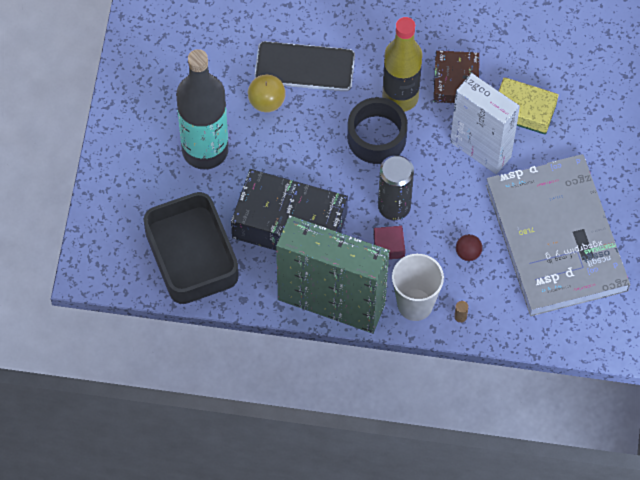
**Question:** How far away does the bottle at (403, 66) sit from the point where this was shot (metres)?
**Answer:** 3.93

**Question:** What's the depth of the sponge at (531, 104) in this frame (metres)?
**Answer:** 4.03

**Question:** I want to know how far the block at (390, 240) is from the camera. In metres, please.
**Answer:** 3.93

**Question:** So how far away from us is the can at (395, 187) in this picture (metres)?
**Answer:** 3.87

